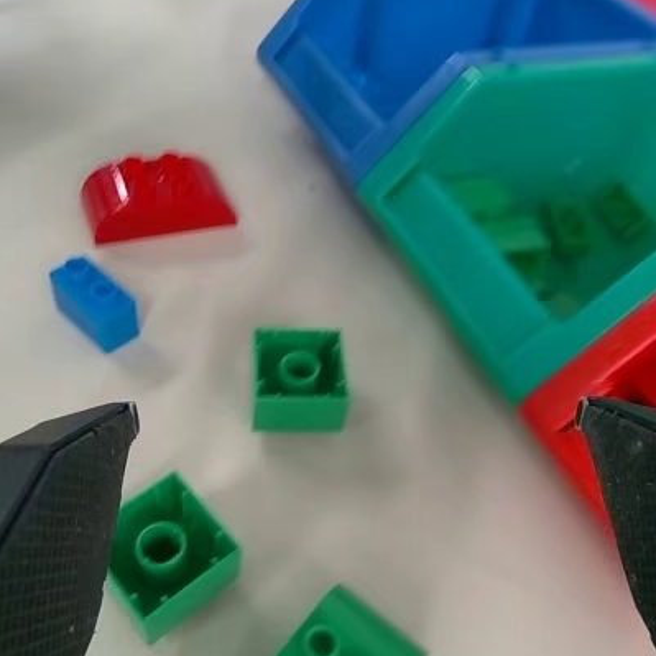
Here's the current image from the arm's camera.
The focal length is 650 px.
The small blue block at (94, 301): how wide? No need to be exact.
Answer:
Close to 2 cm.
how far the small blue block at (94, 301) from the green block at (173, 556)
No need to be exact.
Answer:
Around 10 cm.
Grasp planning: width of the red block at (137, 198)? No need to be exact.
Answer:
3 cm
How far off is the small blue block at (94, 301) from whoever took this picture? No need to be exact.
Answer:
Close to 22 cm.
